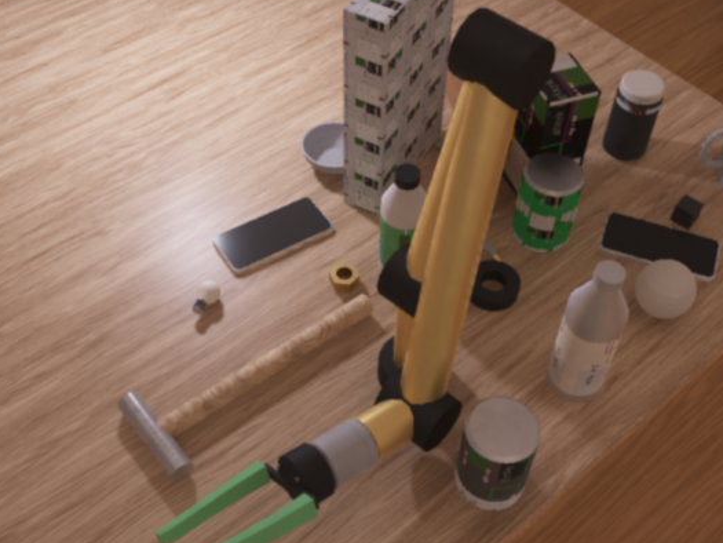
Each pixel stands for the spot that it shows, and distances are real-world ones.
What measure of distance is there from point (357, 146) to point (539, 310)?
0.976ft

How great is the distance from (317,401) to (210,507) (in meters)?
0.200

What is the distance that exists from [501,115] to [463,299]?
184 mm

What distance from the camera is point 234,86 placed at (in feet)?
4.549

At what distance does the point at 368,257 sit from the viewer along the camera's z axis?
1.180 metres

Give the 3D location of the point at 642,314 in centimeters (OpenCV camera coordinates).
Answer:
(34.0, 5.2, 112.7)

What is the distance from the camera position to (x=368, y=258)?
1.179 metres

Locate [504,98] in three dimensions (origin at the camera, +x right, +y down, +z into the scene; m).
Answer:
(0.119, -0.144, 0.783)

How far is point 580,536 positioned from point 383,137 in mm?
1140

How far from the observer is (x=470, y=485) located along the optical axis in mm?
939

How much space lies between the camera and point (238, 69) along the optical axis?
1411 millimetres

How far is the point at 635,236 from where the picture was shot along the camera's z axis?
1.198 metres

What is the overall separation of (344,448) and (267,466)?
8.2 centimetres

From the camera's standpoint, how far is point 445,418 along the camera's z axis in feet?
3.095

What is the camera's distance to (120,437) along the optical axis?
101.3cm

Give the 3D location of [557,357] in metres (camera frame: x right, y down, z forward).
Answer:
(0.213, 0.094, 1.017)

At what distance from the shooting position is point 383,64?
103.7cm

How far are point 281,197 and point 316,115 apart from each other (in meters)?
0.169
